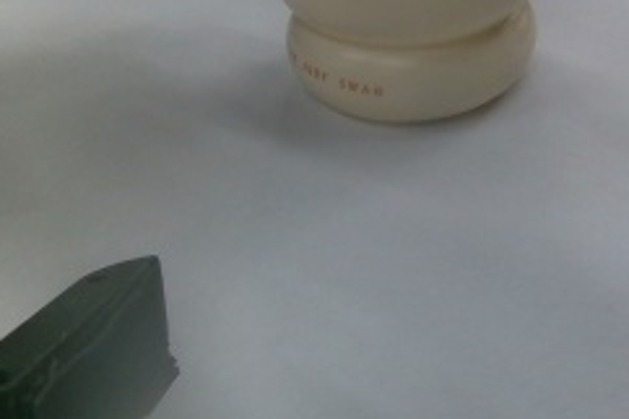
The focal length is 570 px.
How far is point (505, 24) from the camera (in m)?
0.205
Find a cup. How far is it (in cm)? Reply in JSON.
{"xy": [409, 19], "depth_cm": 18.6}
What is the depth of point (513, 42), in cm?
21.1
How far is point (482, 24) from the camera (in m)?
0.195
